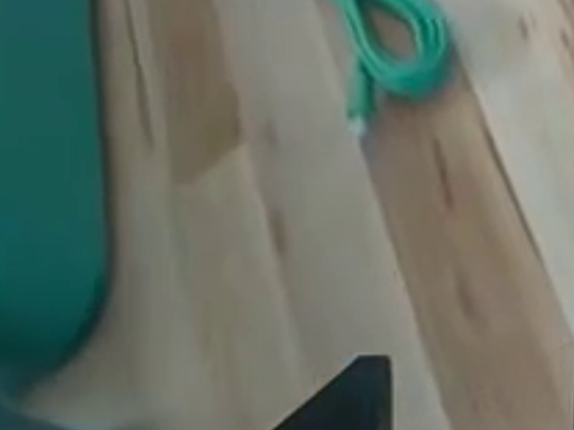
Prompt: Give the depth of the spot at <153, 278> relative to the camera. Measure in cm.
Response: 35.7 centimeters.

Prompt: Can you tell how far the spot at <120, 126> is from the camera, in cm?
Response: 40.0 centimeters.

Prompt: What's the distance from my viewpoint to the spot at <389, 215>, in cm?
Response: 29.2 centimeters.

